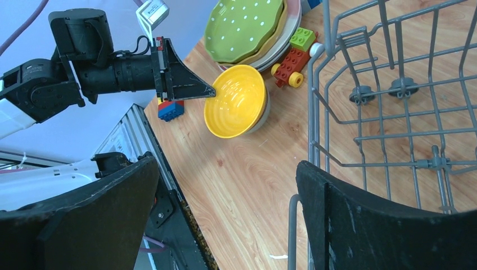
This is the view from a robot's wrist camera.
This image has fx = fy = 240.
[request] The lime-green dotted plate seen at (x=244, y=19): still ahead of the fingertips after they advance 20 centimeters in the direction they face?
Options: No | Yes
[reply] Yes
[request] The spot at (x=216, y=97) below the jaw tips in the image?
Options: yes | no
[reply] no
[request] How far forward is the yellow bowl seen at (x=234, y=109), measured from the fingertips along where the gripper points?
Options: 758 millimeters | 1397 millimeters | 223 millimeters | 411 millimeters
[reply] 223 millimeters
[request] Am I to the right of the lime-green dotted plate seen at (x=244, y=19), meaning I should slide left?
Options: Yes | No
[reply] No
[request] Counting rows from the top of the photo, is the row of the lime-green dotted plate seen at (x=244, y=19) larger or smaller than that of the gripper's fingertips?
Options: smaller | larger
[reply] smaller
